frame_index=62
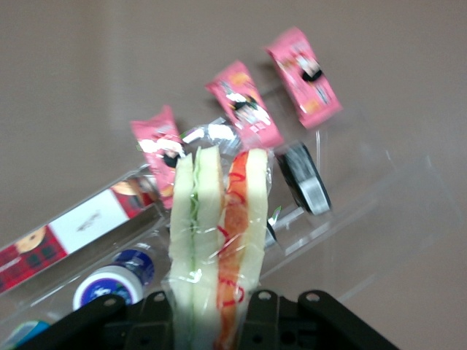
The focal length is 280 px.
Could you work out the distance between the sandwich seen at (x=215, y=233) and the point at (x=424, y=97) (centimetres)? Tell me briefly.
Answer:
Looks like 46.1cm.
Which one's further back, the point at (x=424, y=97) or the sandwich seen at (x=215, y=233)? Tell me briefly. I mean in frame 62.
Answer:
The point at (x=424, y=97) is the farther one.
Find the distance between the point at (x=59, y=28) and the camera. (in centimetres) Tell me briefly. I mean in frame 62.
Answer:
It's about 40.6cm away.
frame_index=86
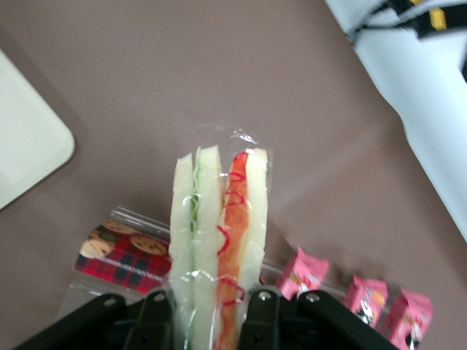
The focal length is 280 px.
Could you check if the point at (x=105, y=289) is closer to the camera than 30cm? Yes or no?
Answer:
no
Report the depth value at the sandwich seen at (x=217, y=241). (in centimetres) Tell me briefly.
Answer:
Roughly 12.5cm.
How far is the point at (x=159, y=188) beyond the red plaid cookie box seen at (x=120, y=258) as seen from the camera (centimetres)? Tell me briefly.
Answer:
Around 11.3cm deeper.
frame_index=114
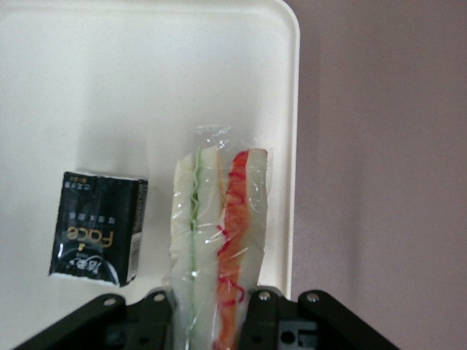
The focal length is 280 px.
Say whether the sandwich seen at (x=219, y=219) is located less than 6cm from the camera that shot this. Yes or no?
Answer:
no
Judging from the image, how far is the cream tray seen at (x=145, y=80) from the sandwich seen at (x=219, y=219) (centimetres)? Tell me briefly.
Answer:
~15.1cm
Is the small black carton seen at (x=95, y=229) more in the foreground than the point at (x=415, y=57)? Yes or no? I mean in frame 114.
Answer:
yes
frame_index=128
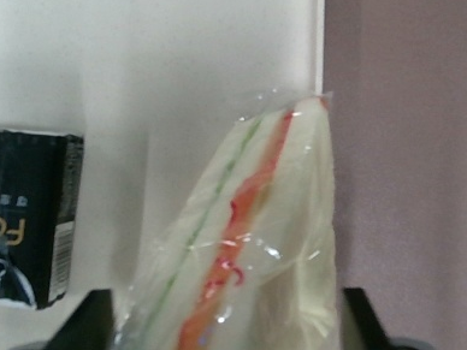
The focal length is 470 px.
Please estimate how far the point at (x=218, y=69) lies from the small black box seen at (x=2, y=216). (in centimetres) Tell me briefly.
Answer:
Approximately 11.4cm.
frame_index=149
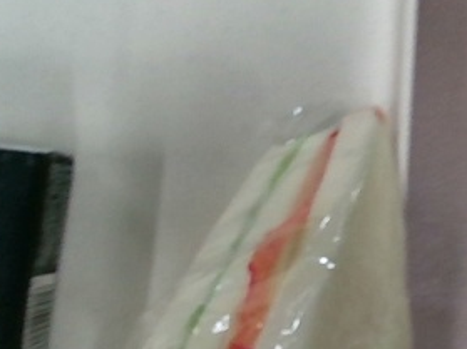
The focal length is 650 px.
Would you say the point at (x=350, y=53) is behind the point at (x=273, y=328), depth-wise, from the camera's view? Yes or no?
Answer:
yes
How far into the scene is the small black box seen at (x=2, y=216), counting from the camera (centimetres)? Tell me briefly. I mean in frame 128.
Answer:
It's about 19.8cm away.
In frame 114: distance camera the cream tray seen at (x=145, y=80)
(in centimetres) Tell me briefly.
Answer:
22.4cm, roughly.
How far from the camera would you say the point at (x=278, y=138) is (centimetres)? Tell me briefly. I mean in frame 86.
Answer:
45.5cm from the camera.
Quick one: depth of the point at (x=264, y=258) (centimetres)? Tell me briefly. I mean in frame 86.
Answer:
The camera is 46.9cm from the point at (x=264, y=258).
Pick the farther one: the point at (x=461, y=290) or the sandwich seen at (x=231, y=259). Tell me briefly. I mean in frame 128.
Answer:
The point at (x=461, y=290) is more distant.
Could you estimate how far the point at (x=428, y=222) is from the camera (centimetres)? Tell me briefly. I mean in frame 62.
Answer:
Estimated at 44.0cm.
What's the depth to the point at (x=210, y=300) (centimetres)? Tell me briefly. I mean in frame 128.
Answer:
The depth is 14.9cm.
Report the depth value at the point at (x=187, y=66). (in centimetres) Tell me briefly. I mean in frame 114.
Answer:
Maybe 22.4cm.
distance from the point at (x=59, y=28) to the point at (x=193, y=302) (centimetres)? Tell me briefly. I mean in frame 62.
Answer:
I get 46.3cm.
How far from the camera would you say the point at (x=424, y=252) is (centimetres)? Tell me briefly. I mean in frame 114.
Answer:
21.3cm.
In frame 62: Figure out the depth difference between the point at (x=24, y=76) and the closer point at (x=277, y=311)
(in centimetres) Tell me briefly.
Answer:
The point at (x=24, y=76) is farther by 30.6cm.
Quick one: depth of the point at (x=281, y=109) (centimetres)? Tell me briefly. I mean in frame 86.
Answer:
It's about 45.4cm away.
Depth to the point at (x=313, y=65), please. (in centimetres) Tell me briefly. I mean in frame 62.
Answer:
I'd estimate 36.1cm.
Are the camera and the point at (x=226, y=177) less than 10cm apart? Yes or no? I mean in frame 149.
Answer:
no
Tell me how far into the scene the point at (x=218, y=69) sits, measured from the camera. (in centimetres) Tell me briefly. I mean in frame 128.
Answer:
Looks like 22.0cm.
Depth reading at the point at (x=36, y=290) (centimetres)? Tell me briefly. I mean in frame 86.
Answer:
The depth is 39.7cm.
